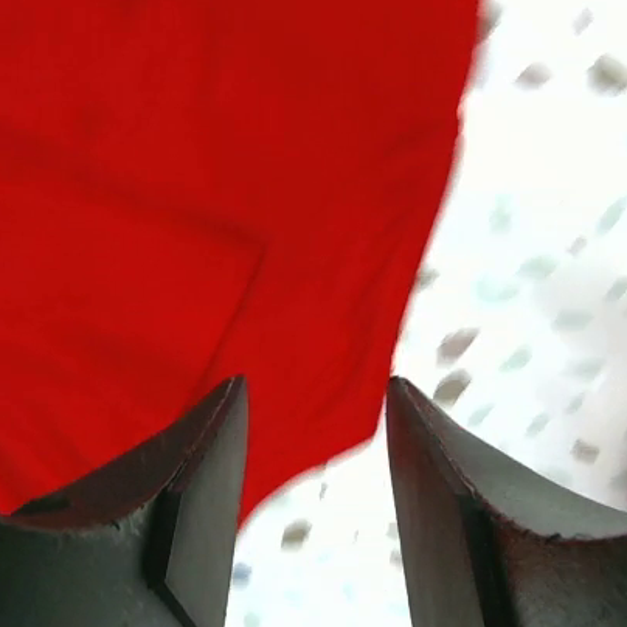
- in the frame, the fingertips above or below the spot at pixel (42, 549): above
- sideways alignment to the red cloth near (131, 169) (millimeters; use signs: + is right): -78
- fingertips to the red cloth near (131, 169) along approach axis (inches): 5.0
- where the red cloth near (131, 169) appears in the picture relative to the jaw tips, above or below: above
